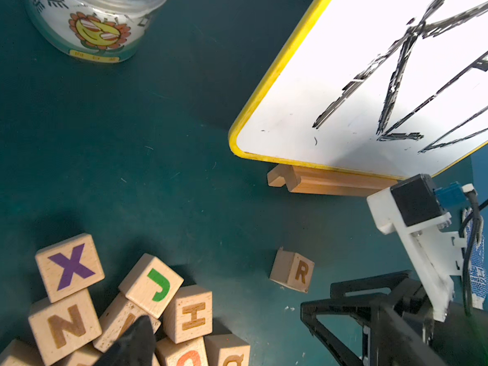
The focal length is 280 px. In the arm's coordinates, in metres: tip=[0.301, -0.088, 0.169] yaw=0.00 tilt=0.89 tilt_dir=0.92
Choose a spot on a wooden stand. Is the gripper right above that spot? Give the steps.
Wooden stand: at (313, 181)
Where the gripper would land: (154, 268)
Error right in the picture ~ 0.132 m
Error up in the picture ~ 0.064 m
Picture right, in the arm's axes = (cos(yaw), sin(yaw)) = (cos(0.00), sin(0.00)) = (1.000, 0.000)
Picture up, in the arm's axes = (-sin(yaw), cos(yaw)) = (0.000, 1.000)
Move = error right * picture right + error up * picture up = 0.132 * (1.000, 0.000) + 0.064 * (0.000, 1.000) = (0.132, 0.064) m
Goal = tip + move = (0.301, -0.088) + (0.132, 0.064) = (0.433, -0.024) m
Length of the move = sqrt(0.132**2 + 0.064**2) = 0.147 m
Lined up (within 0.02 m)? 0.147 >= 0.02, so no
